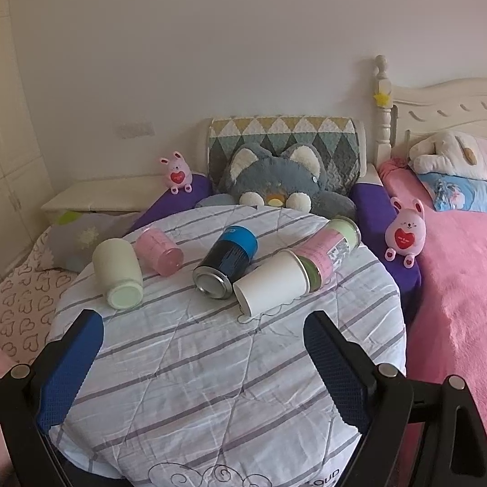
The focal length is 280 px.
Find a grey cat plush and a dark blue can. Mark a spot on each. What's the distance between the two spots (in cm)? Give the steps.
Grey cat plush: pixel (276, 177), depth ≈ 102.5 cm
Dark blue can: pixel (226, 260), depth ≈ 40.3 cm
Gap in the image plane ≈ 36.1 cm
Depth gap = 102.5 − 40.3 = 62.2 cm
Straight-line distance = √(gap in the image plane² + depth gap²) = √(36.1² + 62.2²) = 71.9 cm
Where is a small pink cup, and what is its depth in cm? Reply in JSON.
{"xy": [158, 250], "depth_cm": 46.0}
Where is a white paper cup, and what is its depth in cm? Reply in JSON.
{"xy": [272, 287], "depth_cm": 35.5}
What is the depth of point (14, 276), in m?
1.319
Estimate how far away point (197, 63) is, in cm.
120.2
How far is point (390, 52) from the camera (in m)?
0.825
